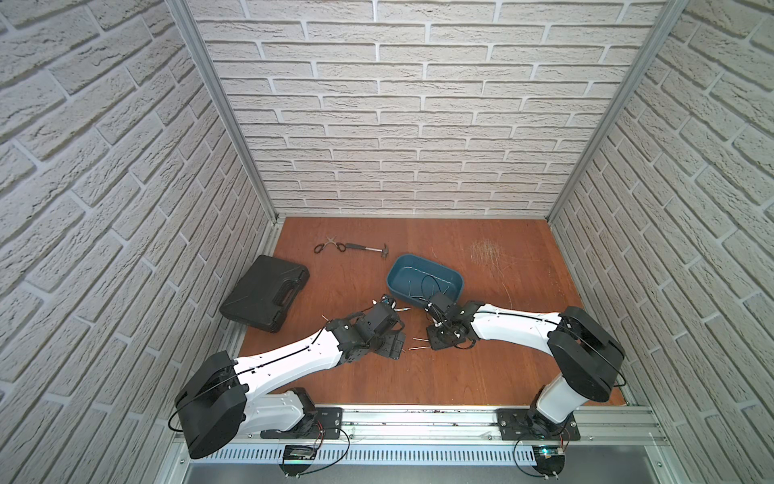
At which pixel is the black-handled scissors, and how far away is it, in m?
(318, 248), 1.122 m
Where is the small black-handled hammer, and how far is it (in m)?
(384, 251), 1.100 m
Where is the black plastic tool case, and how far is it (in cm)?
(261, 301), 91.5 cm
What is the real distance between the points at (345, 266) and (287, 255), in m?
0.231
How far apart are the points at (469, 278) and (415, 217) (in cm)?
36.9
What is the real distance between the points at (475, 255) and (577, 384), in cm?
66.2
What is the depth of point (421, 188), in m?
1.163
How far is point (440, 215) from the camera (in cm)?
126.8
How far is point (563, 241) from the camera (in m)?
1.199
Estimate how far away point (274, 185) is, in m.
1.151
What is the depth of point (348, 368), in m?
0.846
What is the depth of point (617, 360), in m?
0.476
